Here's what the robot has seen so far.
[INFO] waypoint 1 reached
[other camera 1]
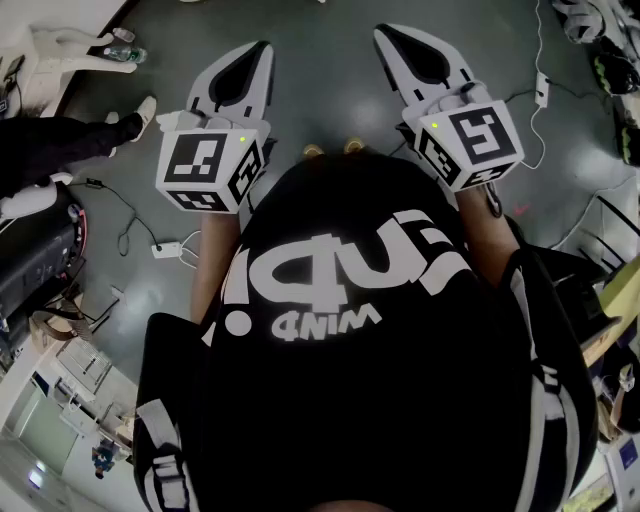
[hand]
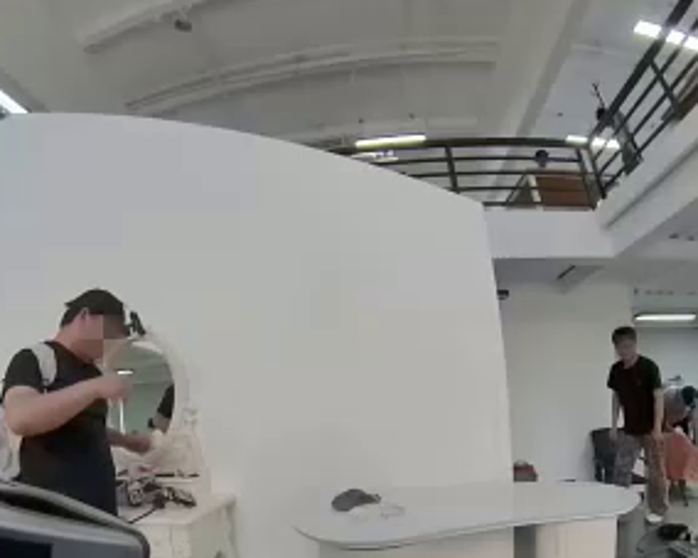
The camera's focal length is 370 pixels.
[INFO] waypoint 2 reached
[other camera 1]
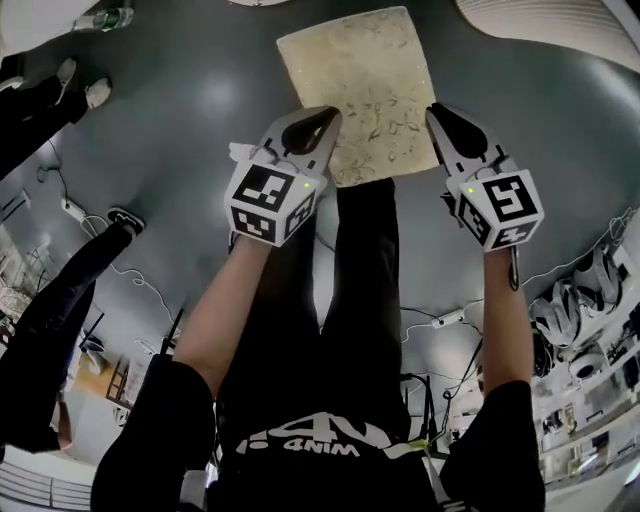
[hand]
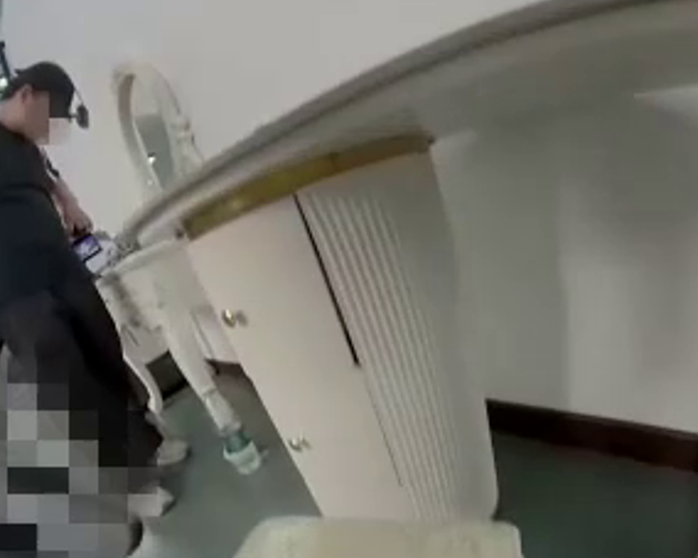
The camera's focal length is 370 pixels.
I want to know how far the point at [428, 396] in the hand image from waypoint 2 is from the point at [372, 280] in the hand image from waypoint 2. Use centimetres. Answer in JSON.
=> {"value_cm": 19}
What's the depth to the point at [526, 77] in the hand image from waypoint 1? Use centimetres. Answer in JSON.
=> {"value_cm": 510}
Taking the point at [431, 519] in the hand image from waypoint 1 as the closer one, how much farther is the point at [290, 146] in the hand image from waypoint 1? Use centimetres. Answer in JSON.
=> {"value_cm": 109}
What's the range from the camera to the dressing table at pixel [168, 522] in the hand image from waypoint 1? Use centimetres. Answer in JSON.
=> {"value_cm": 100}
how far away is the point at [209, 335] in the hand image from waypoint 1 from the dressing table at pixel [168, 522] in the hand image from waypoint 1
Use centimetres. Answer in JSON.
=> {"value_cm": 89}
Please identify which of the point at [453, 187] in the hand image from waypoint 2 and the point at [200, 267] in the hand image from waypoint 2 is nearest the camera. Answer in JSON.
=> {"value": "point at [200, 267] in the hand image from waypoint 2"}
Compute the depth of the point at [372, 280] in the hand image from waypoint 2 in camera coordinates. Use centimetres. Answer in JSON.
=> {"value_cm": 46}
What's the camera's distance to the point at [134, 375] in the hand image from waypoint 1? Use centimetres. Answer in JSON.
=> {"value_cm": 165}
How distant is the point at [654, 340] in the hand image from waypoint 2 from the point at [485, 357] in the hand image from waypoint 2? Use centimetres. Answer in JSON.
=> {"value_cm": 38}
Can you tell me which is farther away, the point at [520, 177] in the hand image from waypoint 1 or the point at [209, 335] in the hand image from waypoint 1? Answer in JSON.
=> {"value": "point at [520, 177] in the hand image from waypoint 1"}
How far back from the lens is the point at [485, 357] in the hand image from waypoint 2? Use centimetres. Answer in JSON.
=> {"value_cm": 88}
